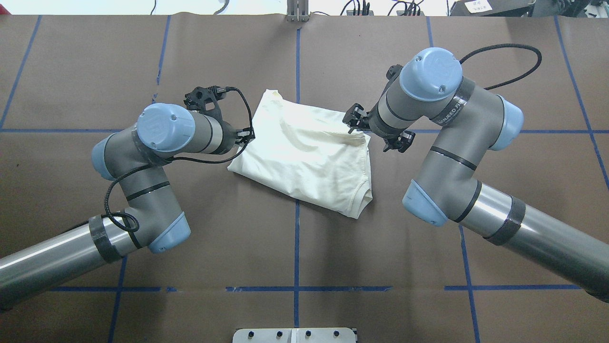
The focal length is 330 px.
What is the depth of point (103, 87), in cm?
93.7
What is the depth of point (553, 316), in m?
0.743
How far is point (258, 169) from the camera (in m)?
0.825
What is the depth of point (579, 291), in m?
0.761
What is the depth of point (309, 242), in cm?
79.2
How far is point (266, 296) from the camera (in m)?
0.752
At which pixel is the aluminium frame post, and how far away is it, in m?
(297, 11), 0.991 m
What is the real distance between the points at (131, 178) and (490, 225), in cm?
57.3
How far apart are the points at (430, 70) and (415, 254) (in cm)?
47.6
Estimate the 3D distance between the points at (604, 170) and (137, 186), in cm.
110.3
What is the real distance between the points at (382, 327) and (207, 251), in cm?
43.4
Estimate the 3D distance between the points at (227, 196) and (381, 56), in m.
0.601
